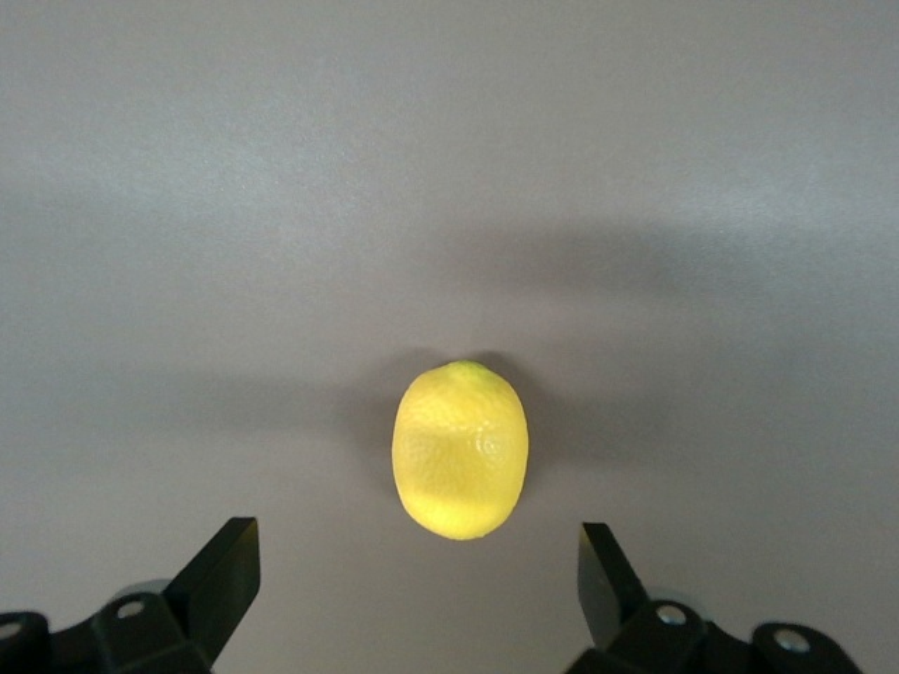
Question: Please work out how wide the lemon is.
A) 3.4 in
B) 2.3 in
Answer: B)

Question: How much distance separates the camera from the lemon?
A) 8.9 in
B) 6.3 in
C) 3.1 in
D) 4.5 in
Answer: A)

